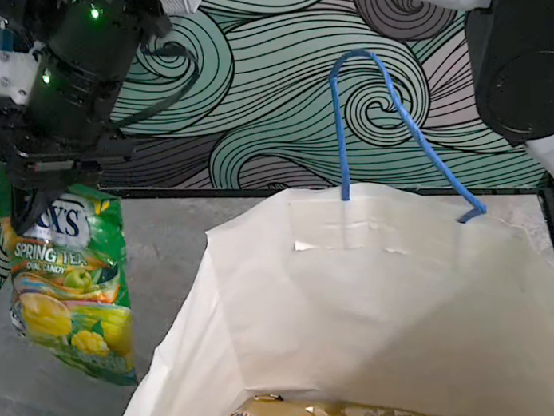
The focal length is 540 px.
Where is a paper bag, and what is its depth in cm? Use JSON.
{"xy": [371, 302], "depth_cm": 40.1}
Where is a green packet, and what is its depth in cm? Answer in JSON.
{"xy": [68, 255], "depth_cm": 43.3}
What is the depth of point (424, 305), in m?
0.383
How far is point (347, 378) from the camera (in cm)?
46.1
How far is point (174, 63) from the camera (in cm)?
76.2
